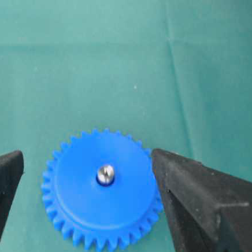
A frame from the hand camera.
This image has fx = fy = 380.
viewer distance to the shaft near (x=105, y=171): 27 cm
